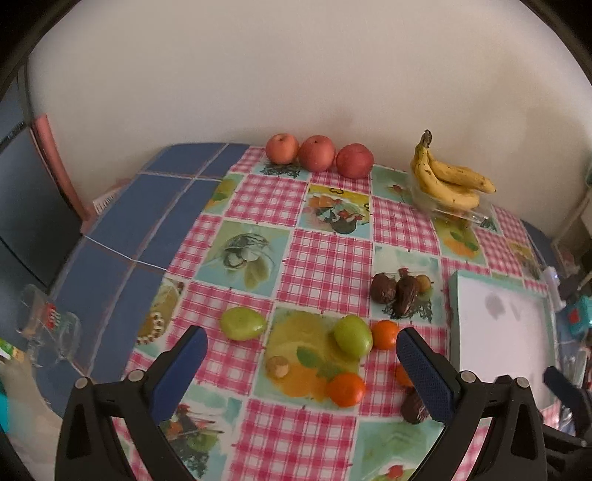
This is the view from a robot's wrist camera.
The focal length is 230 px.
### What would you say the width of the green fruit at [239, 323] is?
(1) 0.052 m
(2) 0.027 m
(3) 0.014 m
(1)

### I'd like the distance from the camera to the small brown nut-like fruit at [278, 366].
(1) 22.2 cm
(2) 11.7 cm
(1)

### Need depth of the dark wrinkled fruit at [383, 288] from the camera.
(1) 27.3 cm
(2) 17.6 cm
(1)

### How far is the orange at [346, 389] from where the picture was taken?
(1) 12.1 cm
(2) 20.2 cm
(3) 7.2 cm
(2)

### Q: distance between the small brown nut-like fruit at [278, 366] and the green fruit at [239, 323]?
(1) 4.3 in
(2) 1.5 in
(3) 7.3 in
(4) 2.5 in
(4)

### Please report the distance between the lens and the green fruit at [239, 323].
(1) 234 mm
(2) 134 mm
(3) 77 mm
(1)

